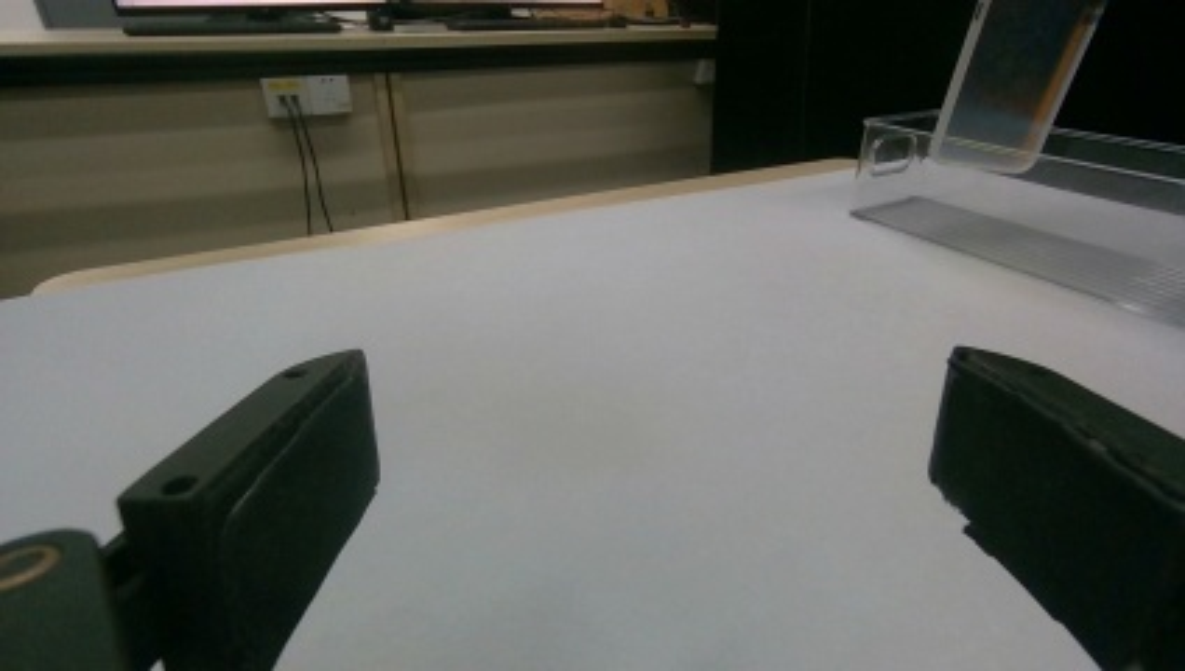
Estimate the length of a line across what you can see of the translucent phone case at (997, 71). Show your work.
Physical size: about 7.1 cm
Edges: (958, 57), (1064, 95)
Size in the image = sqrt((1064 - 958)^2 + (95 - 57)^2) = 113 px
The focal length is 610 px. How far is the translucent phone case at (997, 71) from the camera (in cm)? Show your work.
Distance from the camera = focal length * physical size / size in the image = 610 * 7.1 / 113 = 38.3 cm
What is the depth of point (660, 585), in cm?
18.3
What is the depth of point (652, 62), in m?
1.697
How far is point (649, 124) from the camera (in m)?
1.795
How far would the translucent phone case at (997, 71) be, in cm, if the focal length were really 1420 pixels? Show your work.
Distance from the camera = focal length * physical size / size in the image = 1420 * 7.1 / 113 = 89.2 cm
